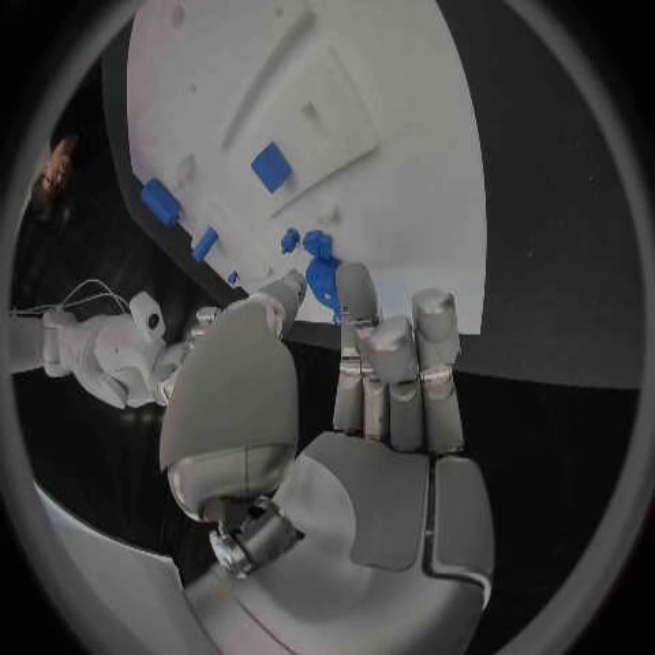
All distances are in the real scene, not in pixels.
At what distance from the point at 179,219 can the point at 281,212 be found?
0.777 feet

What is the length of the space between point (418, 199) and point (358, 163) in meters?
0.042

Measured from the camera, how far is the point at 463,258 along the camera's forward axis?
0.359ft

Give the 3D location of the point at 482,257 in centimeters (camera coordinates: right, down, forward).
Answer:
(10.8, -3.9, 10.0)

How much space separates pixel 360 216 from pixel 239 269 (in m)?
0.212

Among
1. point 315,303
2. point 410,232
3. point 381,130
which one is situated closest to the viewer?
point 381,130

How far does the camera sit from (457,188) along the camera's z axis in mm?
79

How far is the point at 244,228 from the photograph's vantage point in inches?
7.28

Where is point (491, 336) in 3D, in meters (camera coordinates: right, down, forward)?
(0.176, 0.009, 0.153)

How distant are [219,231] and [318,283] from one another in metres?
0.144

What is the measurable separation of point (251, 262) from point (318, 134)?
186 mm

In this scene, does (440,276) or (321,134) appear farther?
(440,276)

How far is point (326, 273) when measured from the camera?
0.568 feet

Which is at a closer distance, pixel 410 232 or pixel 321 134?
pixel 321 134

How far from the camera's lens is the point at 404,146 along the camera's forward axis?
0.077m

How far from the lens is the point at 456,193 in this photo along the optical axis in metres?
0.082

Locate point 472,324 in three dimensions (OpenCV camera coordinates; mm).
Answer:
(141, -2, 149)

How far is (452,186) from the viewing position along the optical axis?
0.080 meters

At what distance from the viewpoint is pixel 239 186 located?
5.48 inches

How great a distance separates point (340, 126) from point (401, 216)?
61 mm

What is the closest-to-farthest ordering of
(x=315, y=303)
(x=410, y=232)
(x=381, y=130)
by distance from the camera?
1. (x=381, y=130)
2. (x=410, y=232)
3. (x=315, y=303)

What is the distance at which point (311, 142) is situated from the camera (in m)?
0.088

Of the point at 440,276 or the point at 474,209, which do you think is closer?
the point at 474,209
